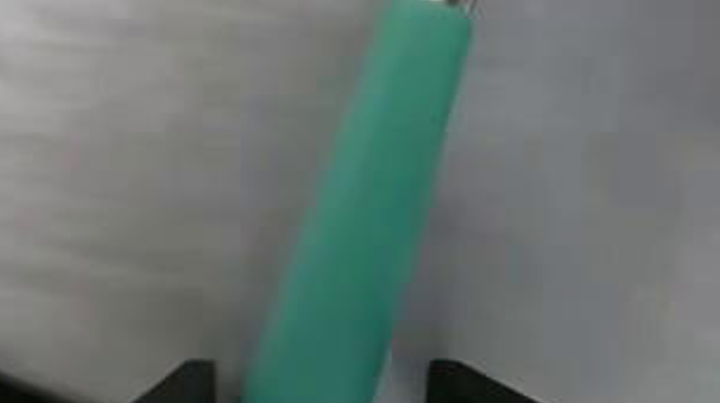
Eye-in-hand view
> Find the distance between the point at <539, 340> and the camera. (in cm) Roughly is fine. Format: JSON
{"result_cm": 11}
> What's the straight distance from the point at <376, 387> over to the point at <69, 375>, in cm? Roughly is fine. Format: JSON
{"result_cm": 4}
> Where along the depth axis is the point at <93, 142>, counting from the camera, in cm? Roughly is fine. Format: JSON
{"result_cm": 9}
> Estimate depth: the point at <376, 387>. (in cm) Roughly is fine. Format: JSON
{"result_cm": 10}
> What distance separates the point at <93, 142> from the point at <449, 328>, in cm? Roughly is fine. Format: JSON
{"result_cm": 5}
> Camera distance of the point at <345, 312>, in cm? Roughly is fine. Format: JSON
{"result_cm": 9}
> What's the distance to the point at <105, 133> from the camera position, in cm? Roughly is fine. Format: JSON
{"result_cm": 9}
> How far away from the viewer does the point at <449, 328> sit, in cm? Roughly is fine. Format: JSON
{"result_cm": 10}
